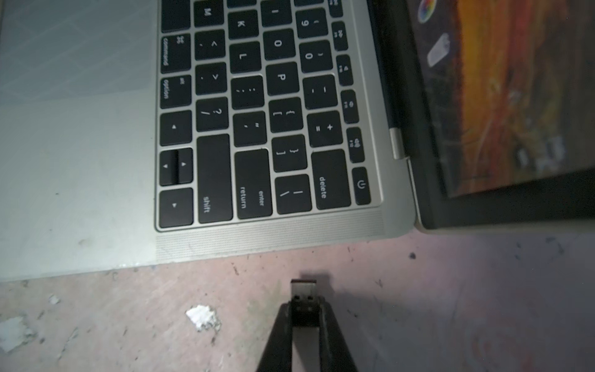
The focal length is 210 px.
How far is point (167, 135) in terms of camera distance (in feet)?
0.353

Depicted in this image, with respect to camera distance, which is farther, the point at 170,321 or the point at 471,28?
the point at 170,321

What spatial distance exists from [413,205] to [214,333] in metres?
0.115

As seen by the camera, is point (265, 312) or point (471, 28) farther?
point (265, 312)

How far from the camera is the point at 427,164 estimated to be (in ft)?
0.304

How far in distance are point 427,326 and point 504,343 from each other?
0.036 metres

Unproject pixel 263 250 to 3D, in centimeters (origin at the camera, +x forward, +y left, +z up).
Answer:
(10.0, 1.8, -2.6)

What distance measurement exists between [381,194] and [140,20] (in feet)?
0.516

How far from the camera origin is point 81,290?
10.5 centimetres

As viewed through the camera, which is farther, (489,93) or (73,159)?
(73,159)

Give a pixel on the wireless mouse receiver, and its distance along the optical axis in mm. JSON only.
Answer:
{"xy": [302, 290], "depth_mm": 96}

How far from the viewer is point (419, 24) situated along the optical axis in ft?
0.291

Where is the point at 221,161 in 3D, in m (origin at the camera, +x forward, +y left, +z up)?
(0.105, 0.040, 0.014)

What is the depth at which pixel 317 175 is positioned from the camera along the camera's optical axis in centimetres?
10.4

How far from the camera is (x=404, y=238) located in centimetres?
10.6

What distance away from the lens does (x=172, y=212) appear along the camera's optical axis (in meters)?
0.103

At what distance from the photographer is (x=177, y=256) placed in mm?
103

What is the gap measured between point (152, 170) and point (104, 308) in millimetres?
68
